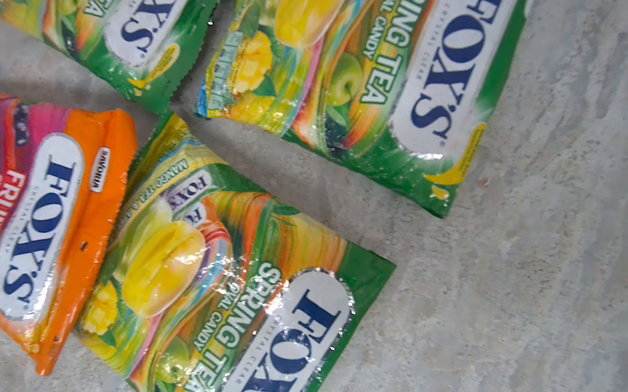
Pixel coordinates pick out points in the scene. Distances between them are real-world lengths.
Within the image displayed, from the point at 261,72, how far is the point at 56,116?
0.118 meters

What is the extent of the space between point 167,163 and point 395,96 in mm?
124

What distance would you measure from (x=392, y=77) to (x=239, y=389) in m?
0.162

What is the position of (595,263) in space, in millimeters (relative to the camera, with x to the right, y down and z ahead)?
(134, 32, 189)

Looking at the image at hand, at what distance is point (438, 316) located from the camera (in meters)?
0.188

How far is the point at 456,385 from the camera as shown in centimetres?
18.1

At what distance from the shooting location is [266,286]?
169 mm

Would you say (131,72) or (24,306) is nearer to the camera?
(24,306)

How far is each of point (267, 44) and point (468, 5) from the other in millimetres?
99

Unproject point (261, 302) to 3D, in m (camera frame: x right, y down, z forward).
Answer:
(-0.027, 0.051, 0.168)

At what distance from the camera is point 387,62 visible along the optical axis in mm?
180

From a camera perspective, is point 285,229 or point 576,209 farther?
point 576,209

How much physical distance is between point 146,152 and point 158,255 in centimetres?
5.7

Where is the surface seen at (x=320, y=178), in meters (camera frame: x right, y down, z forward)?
(0.002, -0.008, 0.206)

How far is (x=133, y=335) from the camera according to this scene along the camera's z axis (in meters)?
0.165

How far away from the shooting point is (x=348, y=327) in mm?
170

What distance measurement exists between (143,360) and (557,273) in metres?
0.213

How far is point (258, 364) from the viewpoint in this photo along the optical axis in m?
0.165

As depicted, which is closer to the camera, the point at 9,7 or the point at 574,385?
the point at 574,385

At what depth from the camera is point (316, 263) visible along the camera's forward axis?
6.72 inches

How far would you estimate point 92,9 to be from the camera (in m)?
0.201
